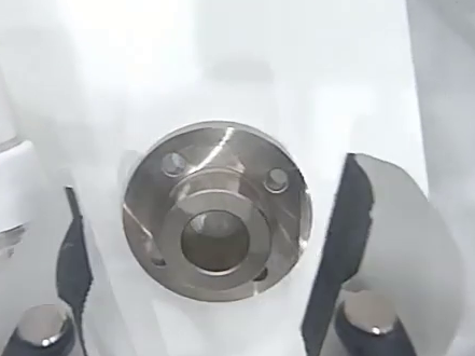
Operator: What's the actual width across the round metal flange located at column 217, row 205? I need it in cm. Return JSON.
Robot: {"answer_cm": 5.4}
